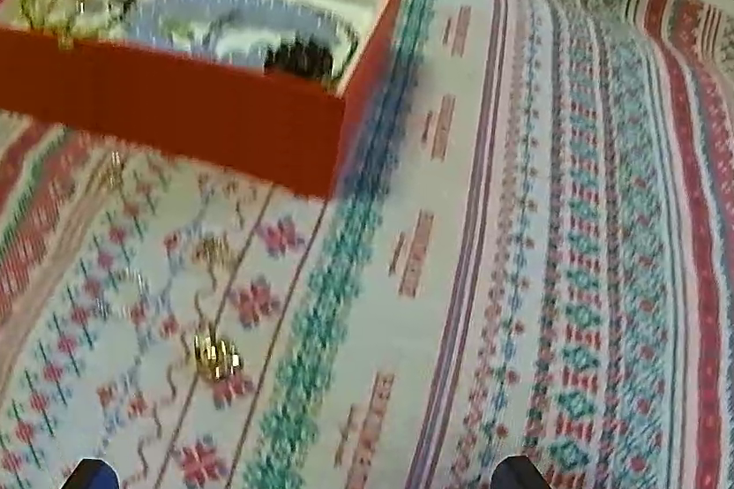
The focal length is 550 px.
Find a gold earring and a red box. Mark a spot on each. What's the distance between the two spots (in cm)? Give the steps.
Gold earring: at (214, 358), depth ≈ 18.0 cm
Red box: at (162, 86), depth ≈ 17.6 cm
Difference in the image plane ≈ 9.7 cm
Depth difference = 18.0 - 17.6 = 0.4 cm
Straight-line distance = √(difference in the image plane² + depth difference²) = √(9.7² + 0.4²) = 9.7 cm
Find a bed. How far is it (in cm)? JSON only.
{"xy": [611, 246], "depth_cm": 20.3}
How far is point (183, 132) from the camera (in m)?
0.20
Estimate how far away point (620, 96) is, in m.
0.24
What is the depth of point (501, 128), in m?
0.22
